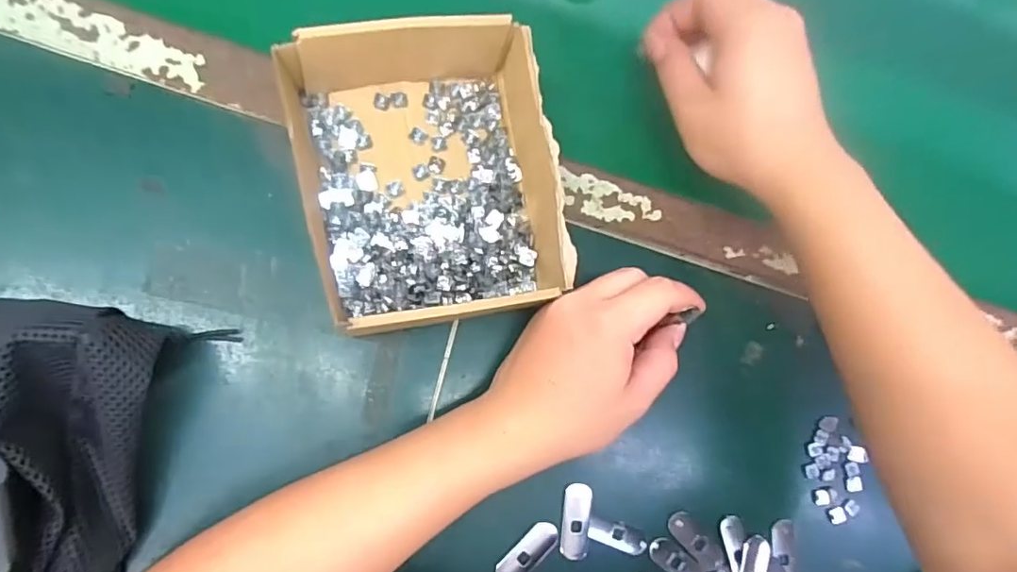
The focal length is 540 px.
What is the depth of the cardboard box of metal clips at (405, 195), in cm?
33.7
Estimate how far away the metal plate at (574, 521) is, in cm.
37.0
